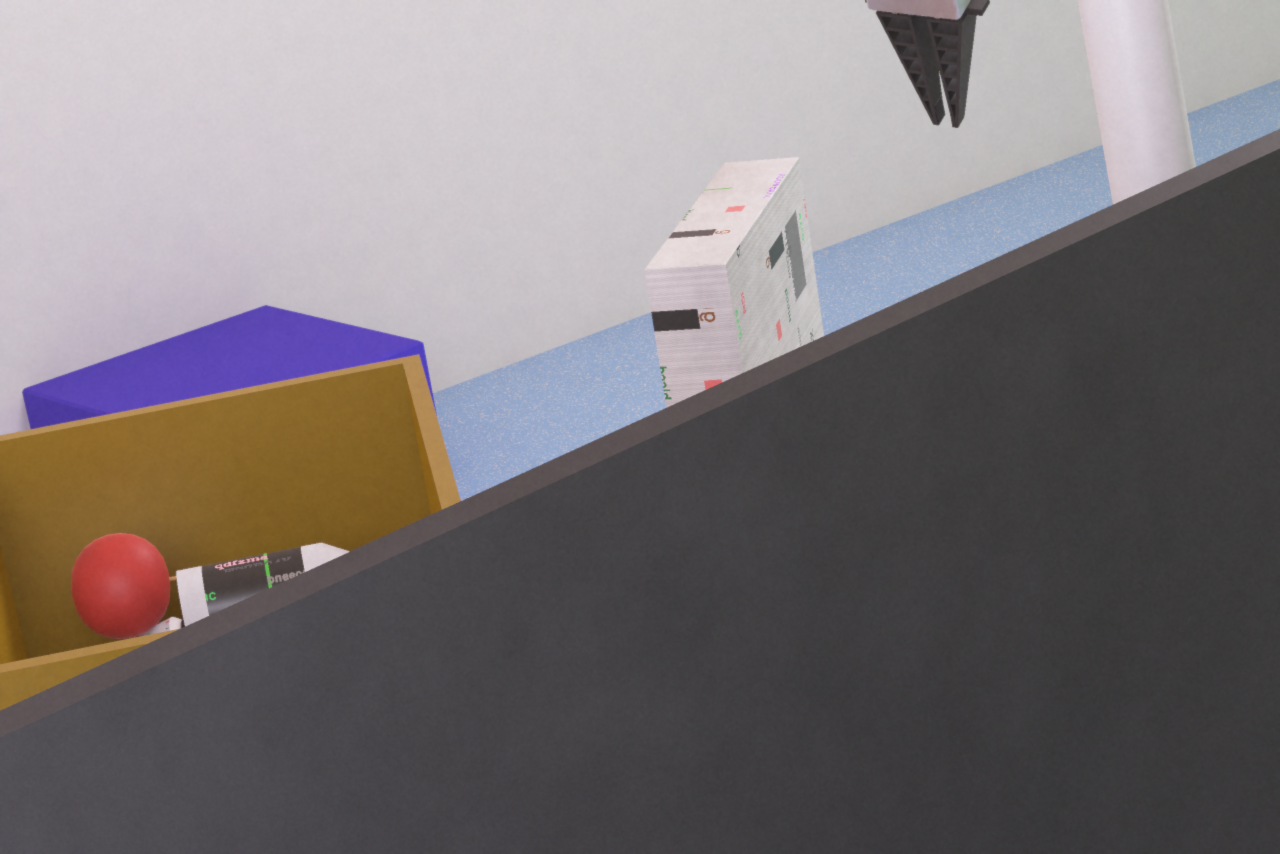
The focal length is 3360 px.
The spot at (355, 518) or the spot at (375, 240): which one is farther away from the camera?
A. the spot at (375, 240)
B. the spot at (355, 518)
A
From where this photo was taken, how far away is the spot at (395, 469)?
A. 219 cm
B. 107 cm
A
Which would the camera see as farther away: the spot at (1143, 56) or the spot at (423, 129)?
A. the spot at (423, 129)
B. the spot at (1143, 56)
A
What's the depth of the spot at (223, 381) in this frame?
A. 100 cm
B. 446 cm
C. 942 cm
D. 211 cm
B
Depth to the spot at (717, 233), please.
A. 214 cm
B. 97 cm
A
